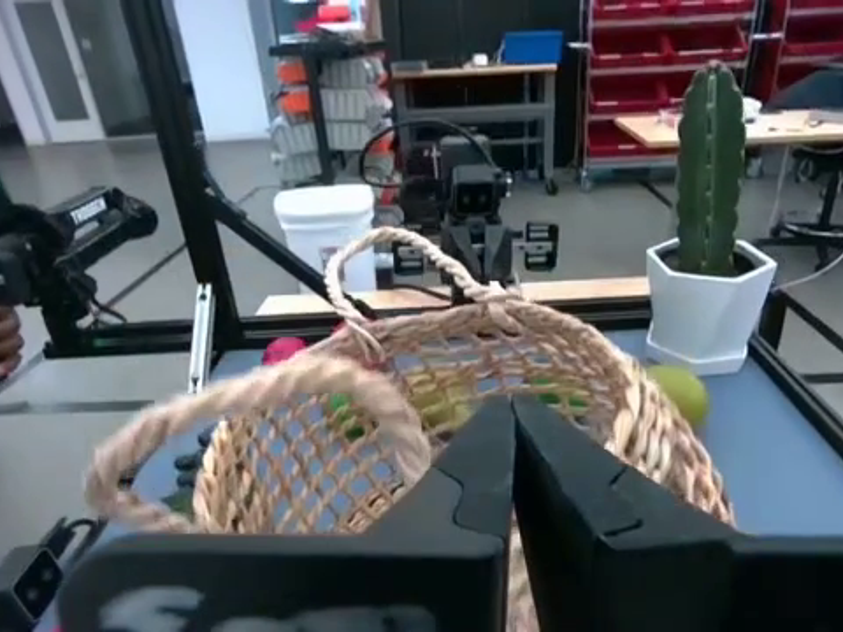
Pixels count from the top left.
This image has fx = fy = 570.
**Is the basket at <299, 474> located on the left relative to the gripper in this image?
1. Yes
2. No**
1. Yes

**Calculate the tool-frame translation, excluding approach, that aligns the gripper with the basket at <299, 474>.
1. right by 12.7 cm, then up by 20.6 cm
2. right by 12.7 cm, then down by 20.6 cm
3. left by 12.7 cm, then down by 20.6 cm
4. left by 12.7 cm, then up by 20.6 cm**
3. left by 12.7 cm, then down by 20.6 cm

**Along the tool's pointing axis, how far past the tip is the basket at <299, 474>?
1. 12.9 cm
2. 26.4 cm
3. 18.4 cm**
2. 26.4 cm

